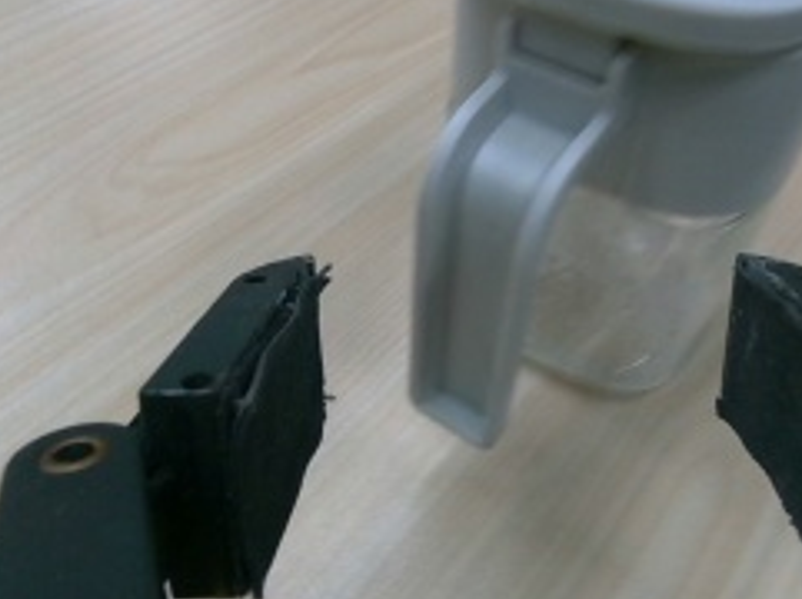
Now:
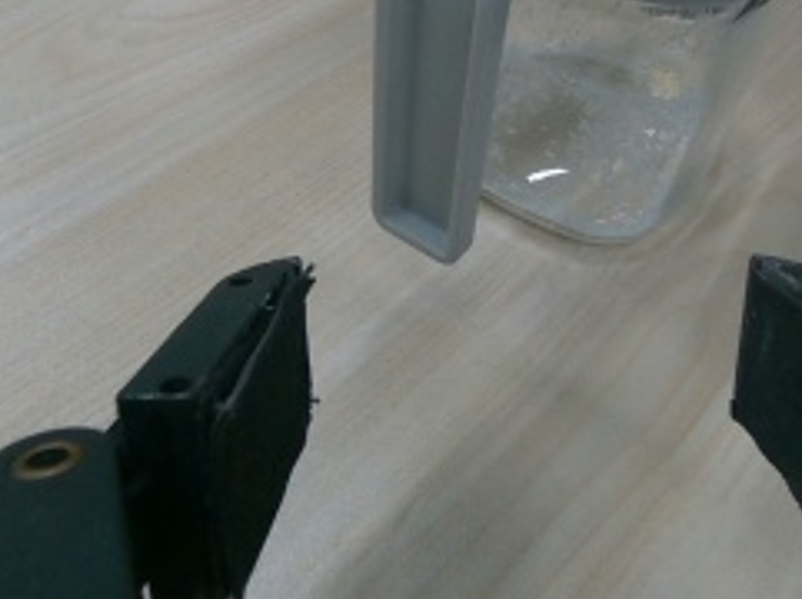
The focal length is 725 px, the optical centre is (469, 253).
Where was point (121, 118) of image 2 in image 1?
[152, 276]
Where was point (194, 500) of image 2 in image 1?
on the gripper
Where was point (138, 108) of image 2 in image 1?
[167, 264]
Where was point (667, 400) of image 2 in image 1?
[696, 559]
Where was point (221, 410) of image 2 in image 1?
on the gripper
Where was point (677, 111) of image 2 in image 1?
[694, 290]
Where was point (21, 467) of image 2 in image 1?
on the gripper
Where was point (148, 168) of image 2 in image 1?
[182, 330]
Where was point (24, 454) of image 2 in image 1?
on the gripper
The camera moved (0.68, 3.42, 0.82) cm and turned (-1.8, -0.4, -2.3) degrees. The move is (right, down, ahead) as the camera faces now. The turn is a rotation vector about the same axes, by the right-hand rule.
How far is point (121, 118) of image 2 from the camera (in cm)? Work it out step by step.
Same point in image 1: (152, 276)
Lens distortion: small
Without the rotation = (152, 276) rotated by (1.8, 0.4, 2.3) degrees = (158, 241)
Parallax in y = 241 - 118 = 123 px
Pixels from centre = 241 - 253 = -12 px
Depth = (focal length · move down - pixels from centre · move ahead) / parallax = (725 · 3.42 - (-12) · 0.82) / 123 = (2479.5 - (-9.84)) / 123 = 2489.34 / 123 = 20.2 cm
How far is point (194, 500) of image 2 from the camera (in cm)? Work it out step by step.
Same point in image 1: it moves with the camera, so can't triangulate
Depth by eye ≈ 6.8 cm
